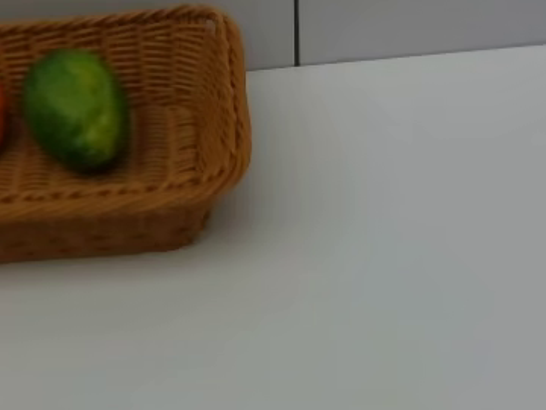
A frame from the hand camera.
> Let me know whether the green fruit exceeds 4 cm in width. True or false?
true
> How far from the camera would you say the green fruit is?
55.6 cm
